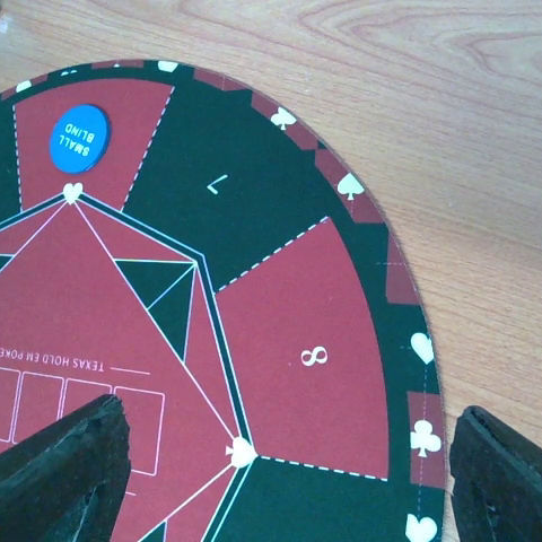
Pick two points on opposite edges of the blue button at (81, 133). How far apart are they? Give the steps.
Actual size ≈ 4.9 cm
Edges: (63, 171), (95, 106)
Size in pixels = √((95 - 63)² + (171 - 106)²) = 72 px
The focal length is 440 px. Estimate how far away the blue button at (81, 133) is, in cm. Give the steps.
Distance from the camera = focal length × actual size / size in pixels = 440 × 4.9 / 72 = 29.9 cm
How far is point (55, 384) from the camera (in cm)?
27.8
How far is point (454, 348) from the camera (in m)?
0.210
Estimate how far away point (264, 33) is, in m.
0.272
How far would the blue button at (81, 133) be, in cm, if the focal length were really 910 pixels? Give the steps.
Distance from the camera = focal length × actual size / size in pixels = 910 × 4.9 / 72 = 61.9 cm
